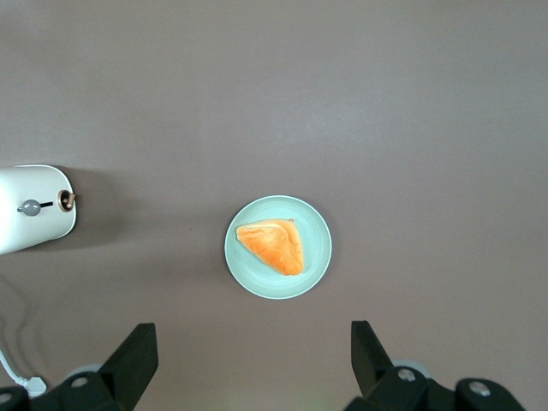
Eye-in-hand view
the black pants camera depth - Not in view
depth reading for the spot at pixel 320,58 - 593 millimetres
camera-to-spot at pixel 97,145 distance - 601 millimetres
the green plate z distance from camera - 629 millimetres
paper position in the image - No paper in view
